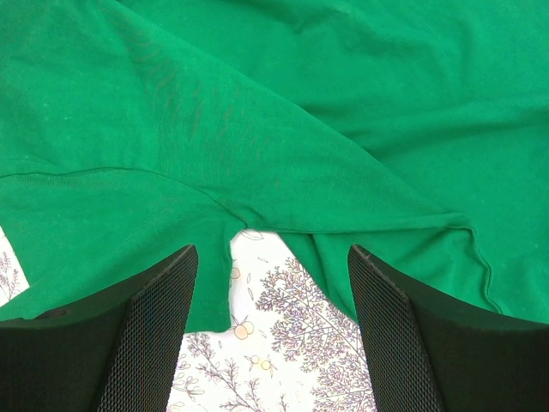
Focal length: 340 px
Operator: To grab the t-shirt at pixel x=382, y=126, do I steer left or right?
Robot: right
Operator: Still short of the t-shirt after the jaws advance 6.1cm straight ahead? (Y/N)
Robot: Y
